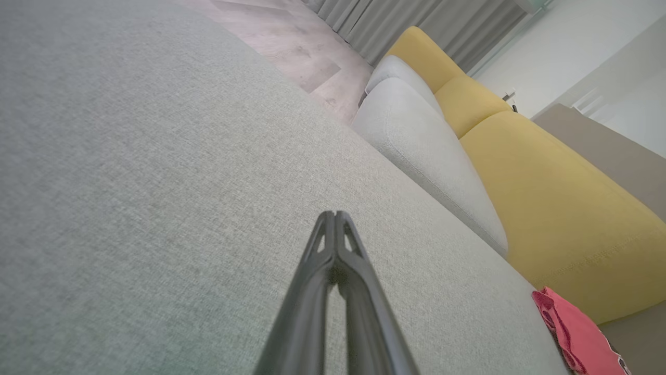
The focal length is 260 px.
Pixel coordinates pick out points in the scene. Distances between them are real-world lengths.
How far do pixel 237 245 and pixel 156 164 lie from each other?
7.0cm

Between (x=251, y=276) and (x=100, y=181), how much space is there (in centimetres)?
9.4

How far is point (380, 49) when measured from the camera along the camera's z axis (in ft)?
10.574

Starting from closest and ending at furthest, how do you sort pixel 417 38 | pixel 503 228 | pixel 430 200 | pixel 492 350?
pixel 492 350
pixel 430 200
pixel 503 228
pixel 417 38

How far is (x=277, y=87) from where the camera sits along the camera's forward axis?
1.062ft

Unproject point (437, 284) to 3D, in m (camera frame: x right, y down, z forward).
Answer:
(0.107, 0.087, 0.258)

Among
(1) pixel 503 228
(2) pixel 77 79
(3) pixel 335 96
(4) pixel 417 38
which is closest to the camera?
(2) pixel 77 79

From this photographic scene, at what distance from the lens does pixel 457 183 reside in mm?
717

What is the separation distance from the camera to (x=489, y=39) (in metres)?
2.937

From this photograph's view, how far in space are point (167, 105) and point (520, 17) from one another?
3978mm

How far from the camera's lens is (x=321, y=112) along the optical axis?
0.369 metres

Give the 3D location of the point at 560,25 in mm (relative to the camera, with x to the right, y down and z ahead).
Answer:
(1923, -1463, 2017)

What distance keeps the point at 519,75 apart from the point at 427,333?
2.648 m

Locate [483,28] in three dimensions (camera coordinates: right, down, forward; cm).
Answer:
(177.2, -200.3, 289.7)

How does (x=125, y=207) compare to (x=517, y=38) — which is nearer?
(x=125, y=207)

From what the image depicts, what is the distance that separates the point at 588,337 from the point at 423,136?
0.589 meters

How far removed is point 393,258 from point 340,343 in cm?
10.3

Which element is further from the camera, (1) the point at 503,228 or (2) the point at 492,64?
(2) the point at 492,64

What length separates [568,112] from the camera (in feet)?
4.617

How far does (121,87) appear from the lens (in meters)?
0.172

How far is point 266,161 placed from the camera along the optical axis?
0.695 feet

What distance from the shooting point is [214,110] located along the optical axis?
0.213 m

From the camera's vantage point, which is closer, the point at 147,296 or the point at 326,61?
the point at 147,296
